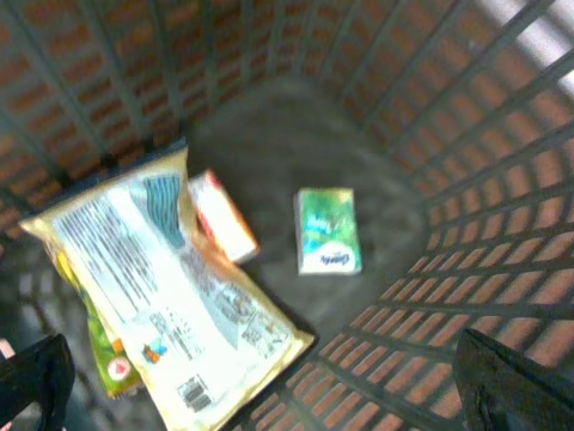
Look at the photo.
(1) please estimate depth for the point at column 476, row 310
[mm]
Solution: It's 226 mm away.
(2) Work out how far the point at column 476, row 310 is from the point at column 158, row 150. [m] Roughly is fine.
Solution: My estimate is 0.28 m.
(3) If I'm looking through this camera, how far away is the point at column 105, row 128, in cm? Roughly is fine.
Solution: Close to 28 cm.
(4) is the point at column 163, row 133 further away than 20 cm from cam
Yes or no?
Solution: yes
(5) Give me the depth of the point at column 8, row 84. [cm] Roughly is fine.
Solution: Close to 20 cm.
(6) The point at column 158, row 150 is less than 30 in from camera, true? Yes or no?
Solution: yes
